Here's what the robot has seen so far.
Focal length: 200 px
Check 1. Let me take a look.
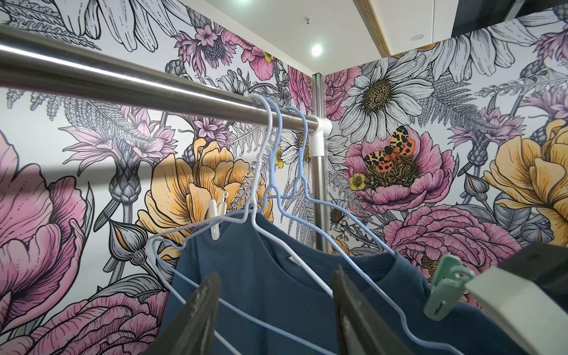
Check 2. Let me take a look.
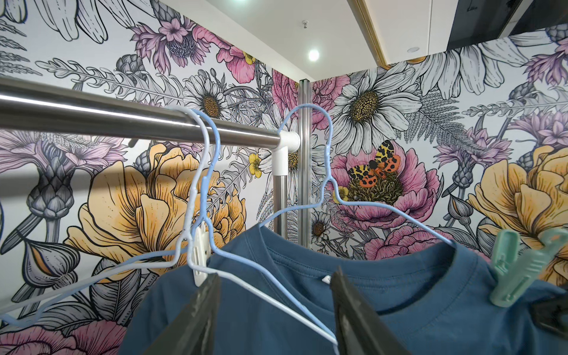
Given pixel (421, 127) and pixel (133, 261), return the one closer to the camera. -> pixel (133, 261)
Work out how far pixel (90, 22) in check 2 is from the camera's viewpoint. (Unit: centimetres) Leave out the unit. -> 27.8
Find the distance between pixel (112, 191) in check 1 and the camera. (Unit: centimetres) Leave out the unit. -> 28.4
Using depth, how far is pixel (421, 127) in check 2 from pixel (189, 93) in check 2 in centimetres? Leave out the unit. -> 60.1
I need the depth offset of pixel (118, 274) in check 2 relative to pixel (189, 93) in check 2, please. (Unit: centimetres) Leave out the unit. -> -9.3
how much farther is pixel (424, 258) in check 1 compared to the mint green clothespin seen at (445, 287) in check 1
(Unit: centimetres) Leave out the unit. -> 47.5
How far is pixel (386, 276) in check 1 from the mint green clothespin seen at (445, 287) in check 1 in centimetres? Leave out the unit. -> 4.2
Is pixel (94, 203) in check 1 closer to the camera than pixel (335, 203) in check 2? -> Yes.
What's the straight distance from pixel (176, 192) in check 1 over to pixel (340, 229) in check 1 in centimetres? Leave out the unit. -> 63.6
